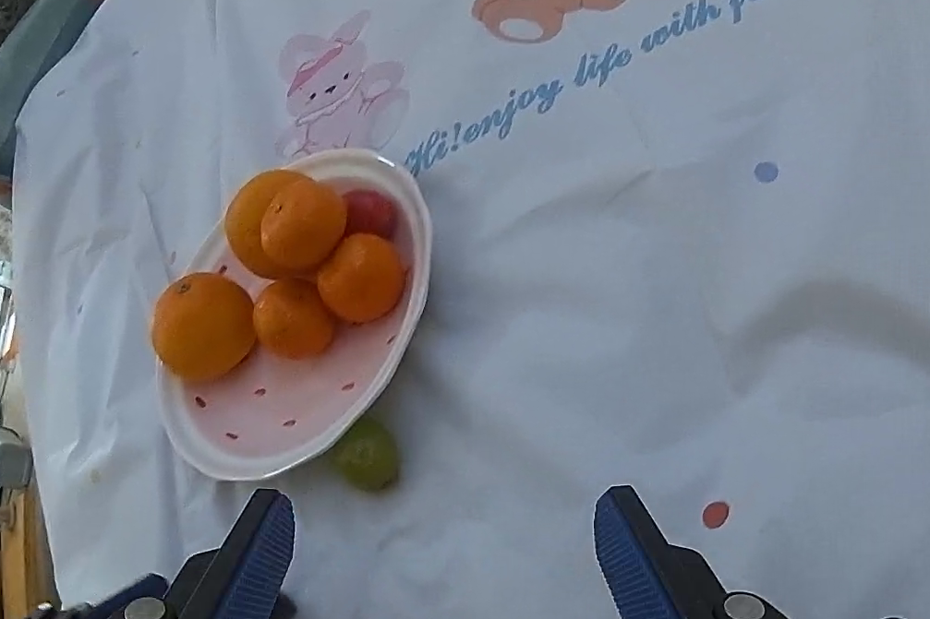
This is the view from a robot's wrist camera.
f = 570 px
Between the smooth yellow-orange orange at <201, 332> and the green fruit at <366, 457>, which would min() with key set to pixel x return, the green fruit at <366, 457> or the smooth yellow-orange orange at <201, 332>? The smooth yellow-orange orange.
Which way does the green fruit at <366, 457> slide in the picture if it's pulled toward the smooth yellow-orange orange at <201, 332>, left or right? Left.
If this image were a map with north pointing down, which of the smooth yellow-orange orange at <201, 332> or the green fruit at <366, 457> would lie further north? The green fruit.
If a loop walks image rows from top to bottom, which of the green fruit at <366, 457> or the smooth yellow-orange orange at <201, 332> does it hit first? The smooth yellow-orange orange.
